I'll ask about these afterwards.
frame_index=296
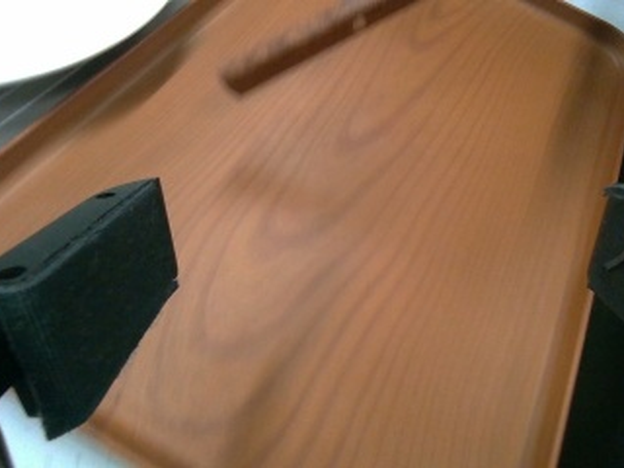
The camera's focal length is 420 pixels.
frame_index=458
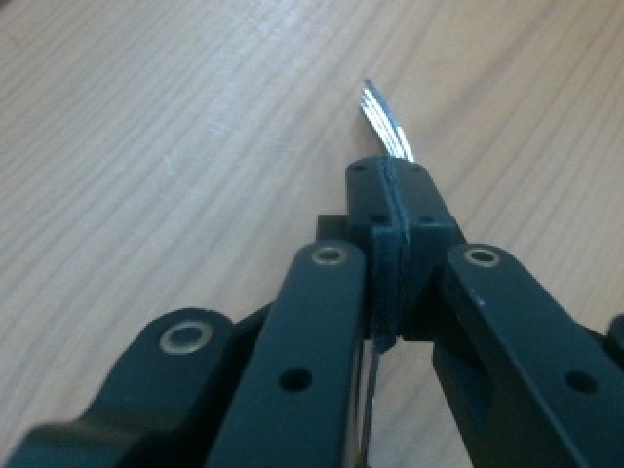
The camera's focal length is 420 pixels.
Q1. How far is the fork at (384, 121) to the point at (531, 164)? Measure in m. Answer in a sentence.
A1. The 3D distance between the fork at (384, 121) and the point at (531, 164) comes to 0.05 m.

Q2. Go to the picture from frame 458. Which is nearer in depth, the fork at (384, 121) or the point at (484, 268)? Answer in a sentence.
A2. Between the fork at (384, 121) and the point at (484, 268), the one closer to the camera is the point at (484, 268).

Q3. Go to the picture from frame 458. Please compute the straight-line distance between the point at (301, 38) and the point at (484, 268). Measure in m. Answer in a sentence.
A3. The straight-line distance between the point at (301, 38) and the point at (484, 268) is 0.09 m.

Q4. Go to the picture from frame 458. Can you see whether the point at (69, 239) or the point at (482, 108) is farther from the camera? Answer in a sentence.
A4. Of the point at (69, 239) and the point at (482, 108), the camera is farther from the point at (482, 108).

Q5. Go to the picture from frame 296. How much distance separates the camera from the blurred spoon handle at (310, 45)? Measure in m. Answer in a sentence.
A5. From where the picture was taken, the blurred spoon handle at (310, 45) is about 0.17 m away.

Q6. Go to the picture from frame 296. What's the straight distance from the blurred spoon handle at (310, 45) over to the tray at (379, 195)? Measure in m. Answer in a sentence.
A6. The distance separating the blurred spoon handle at (310, 45) and the tray at (379, 195) is roughly 0.08 m.

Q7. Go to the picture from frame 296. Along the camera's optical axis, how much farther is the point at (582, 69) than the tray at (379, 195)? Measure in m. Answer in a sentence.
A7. Relative to the tray at (379, 195), the point at (582, 69) is further back by 0.06 m.

